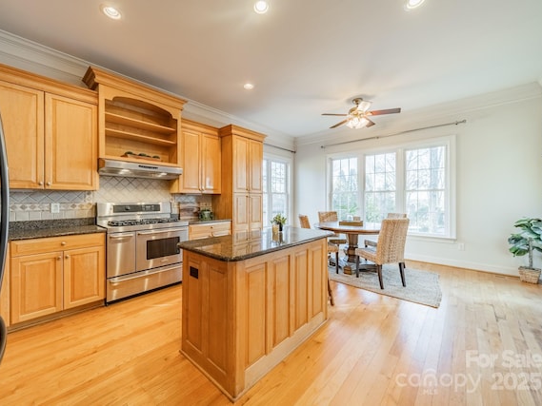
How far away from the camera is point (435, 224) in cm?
467

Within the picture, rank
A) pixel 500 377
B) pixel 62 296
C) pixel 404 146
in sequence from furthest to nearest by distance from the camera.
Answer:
1. pixel 404 146
2. pixel 62 296
3. pixel 500 377

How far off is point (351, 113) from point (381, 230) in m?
1.90

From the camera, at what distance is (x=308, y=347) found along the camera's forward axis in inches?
79.3

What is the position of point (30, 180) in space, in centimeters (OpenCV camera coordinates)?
(-246, -23, 228)

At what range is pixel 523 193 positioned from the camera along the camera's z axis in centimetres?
389

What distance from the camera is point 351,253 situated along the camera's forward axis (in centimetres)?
425

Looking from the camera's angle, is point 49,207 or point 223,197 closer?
point 49,207

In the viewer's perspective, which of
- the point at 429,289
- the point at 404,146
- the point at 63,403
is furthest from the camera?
the point at 404,146

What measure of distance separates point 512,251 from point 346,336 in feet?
10.7

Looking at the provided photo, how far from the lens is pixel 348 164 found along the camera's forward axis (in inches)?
227

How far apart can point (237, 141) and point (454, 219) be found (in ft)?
13.6

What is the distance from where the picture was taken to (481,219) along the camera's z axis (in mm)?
4221

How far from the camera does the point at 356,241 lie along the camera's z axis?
14.0 feet

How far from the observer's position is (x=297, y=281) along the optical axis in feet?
6.61

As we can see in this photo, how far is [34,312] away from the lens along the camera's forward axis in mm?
2138

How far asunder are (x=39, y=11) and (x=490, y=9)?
4.04 meters

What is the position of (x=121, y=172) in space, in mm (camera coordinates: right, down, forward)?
(-1962, -398, 2987)

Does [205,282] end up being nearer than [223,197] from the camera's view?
Yes

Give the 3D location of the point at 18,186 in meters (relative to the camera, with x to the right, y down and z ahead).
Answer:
(-2.51, -0.16, 2.21)

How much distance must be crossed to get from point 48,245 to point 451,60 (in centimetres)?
497

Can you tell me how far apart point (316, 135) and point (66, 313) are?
18.9 ft

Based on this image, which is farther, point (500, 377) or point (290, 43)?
point (290, 43)
